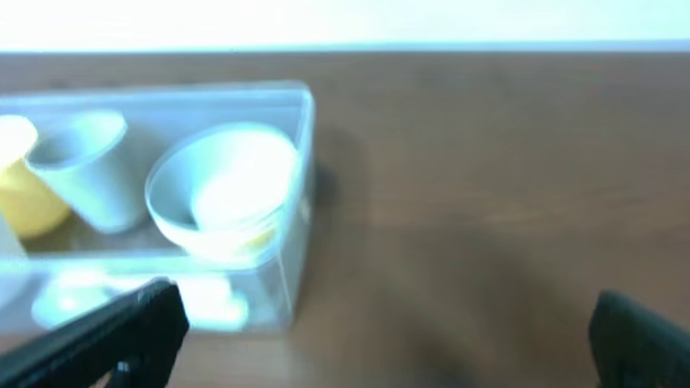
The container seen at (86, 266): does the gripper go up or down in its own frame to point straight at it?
In the tool frame, the vertical direction toward the container seen at (86, 266) is down.
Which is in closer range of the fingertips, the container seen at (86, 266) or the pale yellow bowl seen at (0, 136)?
Closest is the container.
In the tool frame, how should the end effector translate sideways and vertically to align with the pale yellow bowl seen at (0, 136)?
It's 32.6 cm left and 5.6 cm down in the gripper's frame.
